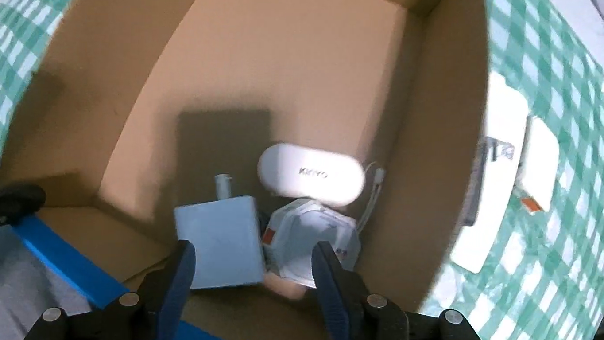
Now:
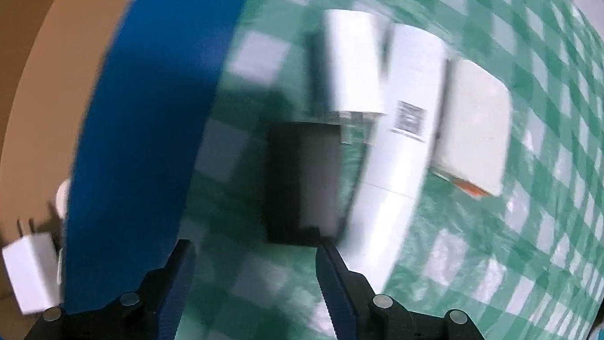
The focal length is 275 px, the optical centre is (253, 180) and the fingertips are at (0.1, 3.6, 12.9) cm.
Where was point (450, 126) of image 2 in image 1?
[525, 159]
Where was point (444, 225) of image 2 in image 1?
[515, 229]
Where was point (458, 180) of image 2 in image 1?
[525, 197]
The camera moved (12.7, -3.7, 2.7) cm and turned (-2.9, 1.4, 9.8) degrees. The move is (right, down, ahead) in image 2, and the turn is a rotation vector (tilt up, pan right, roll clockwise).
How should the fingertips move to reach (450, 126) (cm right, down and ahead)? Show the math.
In image 1: (525, 159)
Lens distortion: too large to triangulate
Estimated depth ≈ 13.8 cm
Right of the camera ≈ 12.4 cm
Down from the camera ≈ -3.4 cm
From the fingertips = (right, down, depth) − fingertips = (12.4, -3.4, 13.8) − (0.1, 3.6, 12.9) = (12.3, -7.0, 0.9) cm
Is that point where the fingertips would close? no
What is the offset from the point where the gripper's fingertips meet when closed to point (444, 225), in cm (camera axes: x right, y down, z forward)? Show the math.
In image 1: (515, 229)
Lens distortion: too large to triangulate
Estimated depth ≈ 15.6 cm
Right of the camera ≈ 13.4 cm
Down from the camera ≈ 3.2 cm
From the fingertips = (right, down, depth) − fingertips = (13.4, 3.2, 15.6) − (0.1, 3.6, 12.9) = (13.3, -0.4, 2.7) cm
Is that point where the fingertips would close? no
